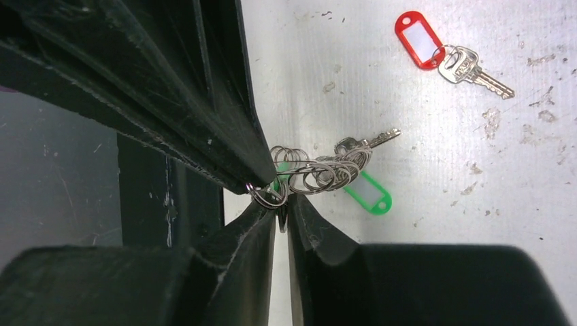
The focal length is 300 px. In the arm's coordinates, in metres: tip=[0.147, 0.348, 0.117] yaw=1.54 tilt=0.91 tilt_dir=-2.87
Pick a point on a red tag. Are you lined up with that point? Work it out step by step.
Red tag: at (414, 30)
Going straight down, the gripper lands at: (328, 181)
Offset right in the picture ≈ 0.066 m
Offset up in the picture ≈ 0.118 m
Picture right, in the arm's axes = (cos(yaw), sin(yaw)) = (cos(1.54), sin(1.54)) = (0.031, 1.000)
Picture up, in the arm's axes = (-sin(yaw), cos(yaw)) = (-1.000, 0.031)
Move = offset right × picture right + offset up × picture up = 0.066 × (0.031, 1.000) + 0.118 × (-1.000, 0.031) = (-0.116, 0.070) m
Target = tip + move = (0.147, 0.348) + (-0.116, 0.070) = (0.031, 0.418) m
Distance to move = √((-0.116)² + 0.070²) = 0.135 m
Lined up (within 0.02 m)? 0.135 ≥ 0.02, so no
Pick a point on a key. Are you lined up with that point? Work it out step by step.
Key: at (459, 69)
Going straight down, the gripper lands at: (328, 181)
Offset right in the picture ≈ 0.097 m
Offset up in the picture ≈ 0.085 m
Picture right, in the arm's axes = (cos(yaw), sin(yaw)) = (cos(1.54), sin(1.54)) = (0.031, 1.000)
Picture up, in the arm's axes = (-sin(yaw), cos(yaw)) = (-1.000, 0.031)
Move = offset right × picture right + offset up × picture up = 0.097 × (0.031, 1.000) + 0.085 × (-1.000, 0.031) = (-0.082, 0.100) m
Target = tip + move = (0.147, 0.348) + (-0.082, 0.100) = (0.065, 0.448) m
Distance to move = √((-0.082)² + 0.100²) = 0.129 m
Lined up (within 0.02 m)? 0.129 ≥ 0.02, so no
